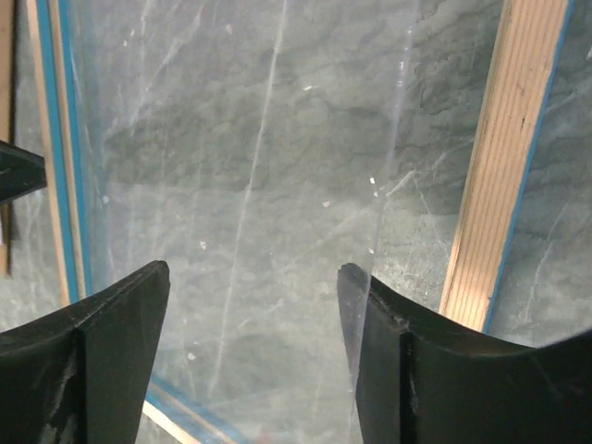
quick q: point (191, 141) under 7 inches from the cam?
nope

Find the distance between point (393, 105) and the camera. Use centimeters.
approximately 17.6 centimeters

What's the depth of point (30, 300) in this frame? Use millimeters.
approximately 452 millimeters

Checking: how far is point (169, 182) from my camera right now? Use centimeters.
approximately 26.7 centimeters

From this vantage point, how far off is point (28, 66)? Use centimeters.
approximately 33.8 centimeters

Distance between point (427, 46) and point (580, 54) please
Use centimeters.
approximately 5.1 centimeters

